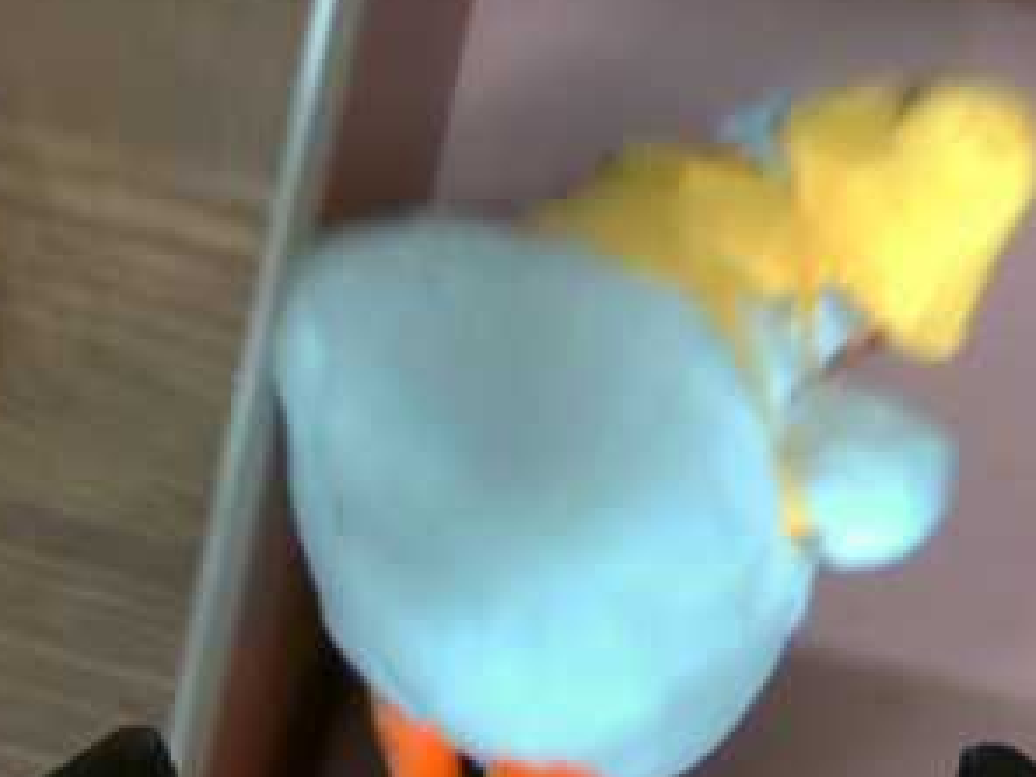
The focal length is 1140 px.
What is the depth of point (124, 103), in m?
0.216
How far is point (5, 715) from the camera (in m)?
0.230
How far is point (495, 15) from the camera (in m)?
0.211
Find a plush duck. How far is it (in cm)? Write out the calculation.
Position in the image: (593, 463)
Endpoints: (324, 597), (948, 487)
Size in pixels = √((948 - 324)² + (597 - 487)²) = 634 px
True size ≈ 7.8 cm
Depth = focal length × true size / size in pixels = 1140 × 7.8 / 634 = 14.0 cm
